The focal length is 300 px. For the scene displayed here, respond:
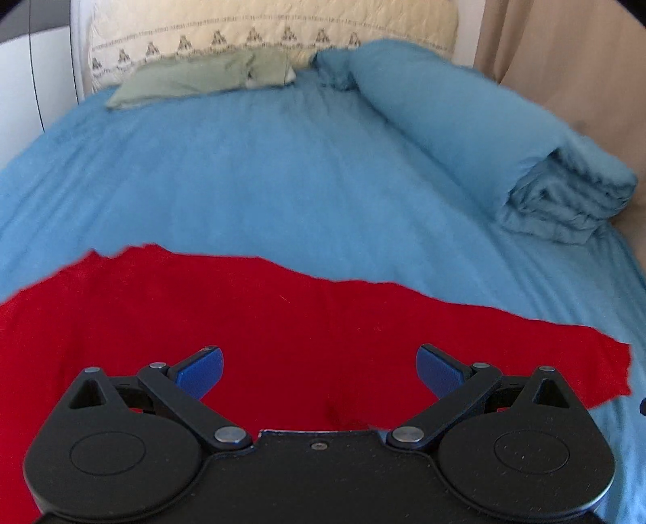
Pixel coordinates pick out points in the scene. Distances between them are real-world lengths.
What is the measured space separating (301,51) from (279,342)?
1.320 m

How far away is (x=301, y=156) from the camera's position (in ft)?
1.634

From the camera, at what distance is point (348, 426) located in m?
0.206

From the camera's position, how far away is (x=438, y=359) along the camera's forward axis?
11.3 centimetres

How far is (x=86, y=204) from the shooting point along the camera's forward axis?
1.141ft

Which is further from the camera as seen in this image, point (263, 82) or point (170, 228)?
point (263, 82)

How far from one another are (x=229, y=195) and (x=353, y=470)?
400 millimetres

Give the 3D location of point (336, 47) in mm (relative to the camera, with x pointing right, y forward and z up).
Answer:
(77, 1050, 1036)

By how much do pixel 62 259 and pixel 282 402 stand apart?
0.322 m

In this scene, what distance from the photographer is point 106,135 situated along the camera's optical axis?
0.522 metres

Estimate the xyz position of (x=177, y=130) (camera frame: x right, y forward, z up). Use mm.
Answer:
(-310, 548, 324)

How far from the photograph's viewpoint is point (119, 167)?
16.78 inches

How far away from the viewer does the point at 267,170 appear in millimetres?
452

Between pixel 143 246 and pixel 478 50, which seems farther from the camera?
pixel 478 50

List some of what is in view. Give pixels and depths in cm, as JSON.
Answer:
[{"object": "red long-sleeved sweater", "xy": [283, 323], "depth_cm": 26.0}, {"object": "rolled blue duvet", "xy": [505, 141], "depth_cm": 35.3}, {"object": "blue bed sheet", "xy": [283, 181], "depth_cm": 43.2}, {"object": "green pillow", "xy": [202, 77], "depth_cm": 77.3}, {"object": "cream headboard", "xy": [263, 32], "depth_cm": 95.9}]

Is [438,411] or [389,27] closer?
[438,411]

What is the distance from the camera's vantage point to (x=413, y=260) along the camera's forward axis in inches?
13.60

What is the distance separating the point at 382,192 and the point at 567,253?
34.8 cm
